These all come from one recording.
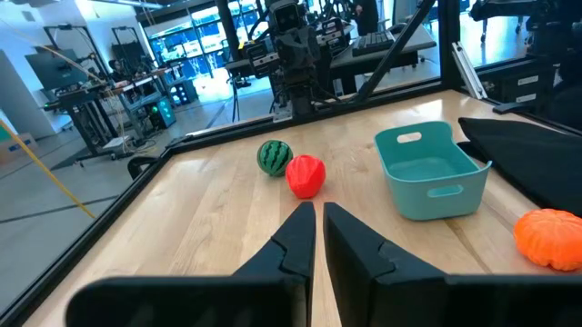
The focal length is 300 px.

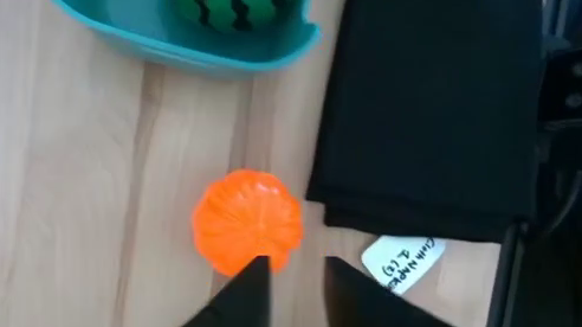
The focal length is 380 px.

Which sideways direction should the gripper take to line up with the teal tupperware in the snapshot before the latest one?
right
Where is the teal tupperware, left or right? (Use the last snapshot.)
left
